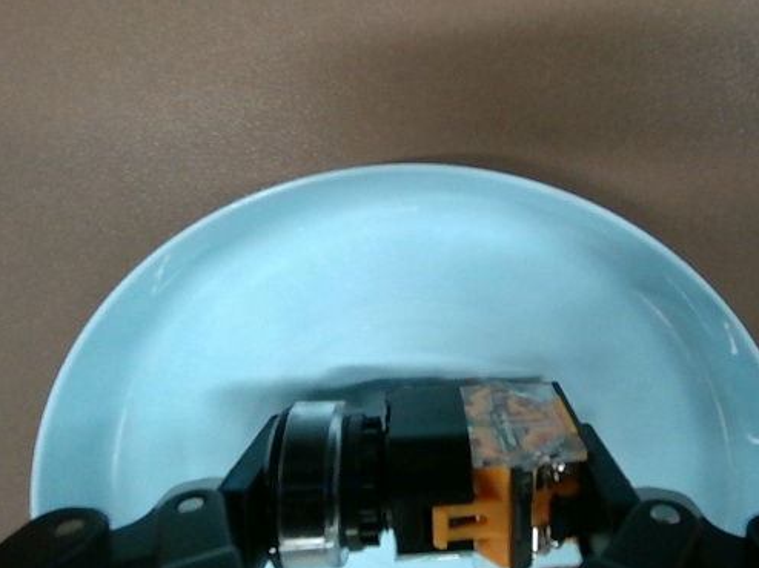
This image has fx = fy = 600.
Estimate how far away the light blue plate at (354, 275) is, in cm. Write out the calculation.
Actual size ≈ 15.3 cm
Edge pixels: (77, 342), (756, 349)
Size in the image = √((756 − 77)² + (349 − 342)²) = 679 px
Distance from the camera = focal length × actual size / size in the image = 600 × 15.3 / 679 = 13.5 cm
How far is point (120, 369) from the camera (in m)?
0.140
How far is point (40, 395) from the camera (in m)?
0.156
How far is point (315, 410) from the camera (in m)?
0.130
